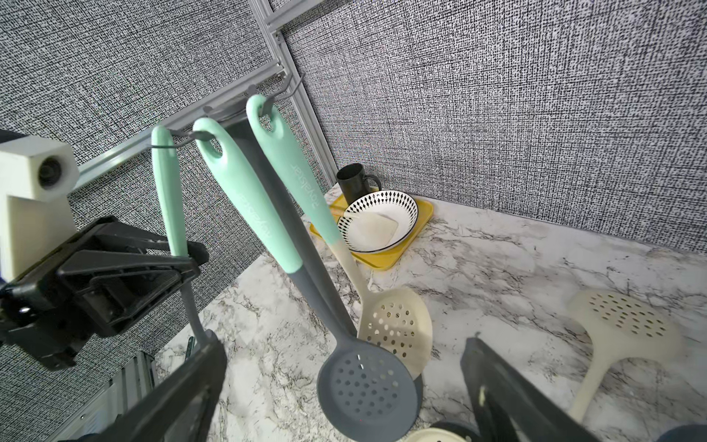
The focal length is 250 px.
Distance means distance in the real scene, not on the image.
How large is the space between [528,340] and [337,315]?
1.055 feet

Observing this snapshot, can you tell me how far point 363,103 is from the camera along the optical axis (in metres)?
0.668

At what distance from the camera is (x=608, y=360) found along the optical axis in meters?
0.292

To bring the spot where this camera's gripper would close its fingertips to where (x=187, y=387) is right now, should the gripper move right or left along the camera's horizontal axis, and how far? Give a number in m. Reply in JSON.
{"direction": "left", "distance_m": 0.048}

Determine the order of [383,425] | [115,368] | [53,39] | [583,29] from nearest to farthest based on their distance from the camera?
1. [383,425]
2. [583,29]
3. [53,39]
4. [115,368]

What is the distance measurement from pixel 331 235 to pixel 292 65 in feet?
2.347

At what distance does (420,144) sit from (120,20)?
697mm

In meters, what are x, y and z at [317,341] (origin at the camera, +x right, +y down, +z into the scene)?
(-0.053, 0.232, 0.485)

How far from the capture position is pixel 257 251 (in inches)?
32.64

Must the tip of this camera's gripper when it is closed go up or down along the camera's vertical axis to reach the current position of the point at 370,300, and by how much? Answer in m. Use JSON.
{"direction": "down", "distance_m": 0.040}

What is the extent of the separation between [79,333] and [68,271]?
0.048 m

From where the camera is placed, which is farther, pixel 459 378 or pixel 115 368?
pixel 115 368

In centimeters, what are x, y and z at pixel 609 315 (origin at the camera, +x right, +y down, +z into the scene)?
(34.7, 12.3, 32.3)

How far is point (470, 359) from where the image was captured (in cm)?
9.1

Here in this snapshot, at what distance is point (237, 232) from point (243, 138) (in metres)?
0.692

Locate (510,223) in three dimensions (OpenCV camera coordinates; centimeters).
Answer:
(34.7, 1.8, 51.7)

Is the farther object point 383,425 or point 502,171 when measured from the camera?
point 502,171

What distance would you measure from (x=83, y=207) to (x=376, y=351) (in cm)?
67.6

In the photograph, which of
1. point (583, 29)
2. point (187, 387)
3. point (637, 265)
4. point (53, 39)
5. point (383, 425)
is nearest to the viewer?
point (187, 387)

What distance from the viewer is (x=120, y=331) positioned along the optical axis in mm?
192

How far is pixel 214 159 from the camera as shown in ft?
0.440

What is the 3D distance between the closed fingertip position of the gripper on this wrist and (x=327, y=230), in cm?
10.4

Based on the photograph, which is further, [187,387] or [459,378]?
[459,378]

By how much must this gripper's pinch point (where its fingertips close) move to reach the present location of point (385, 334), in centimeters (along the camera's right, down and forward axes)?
(4.8, 8.3, 19.9)

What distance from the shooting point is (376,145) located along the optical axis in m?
0.726

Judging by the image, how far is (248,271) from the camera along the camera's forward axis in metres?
0.729

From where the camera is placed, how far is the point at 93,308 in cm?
17.6
